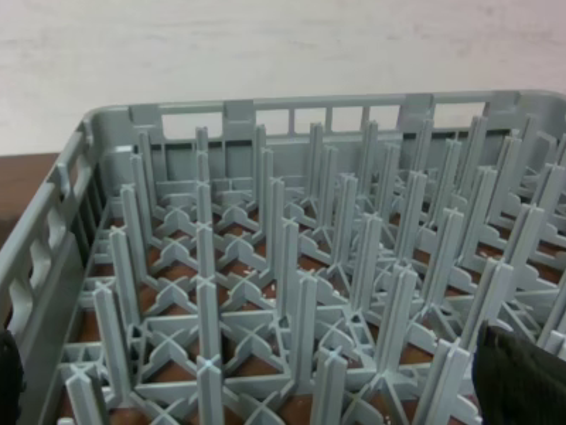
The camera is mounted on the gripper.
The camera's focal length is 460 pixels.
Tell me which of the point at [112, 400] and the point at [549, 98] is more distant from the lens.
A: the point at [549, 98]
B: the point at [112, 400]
A
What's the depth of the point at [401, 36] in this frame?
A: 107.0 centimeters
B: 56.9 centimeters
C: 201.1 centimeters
B
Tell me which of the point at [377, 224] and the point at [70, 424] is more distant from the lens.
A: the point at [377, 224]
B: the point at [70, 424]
A
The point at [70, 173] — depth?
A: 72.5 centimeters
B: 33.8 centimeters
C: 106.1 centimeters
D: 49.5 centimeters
B
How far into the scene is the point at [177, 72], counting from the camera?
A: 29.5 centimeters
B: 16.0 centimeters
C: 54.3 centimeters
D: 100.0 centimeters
C
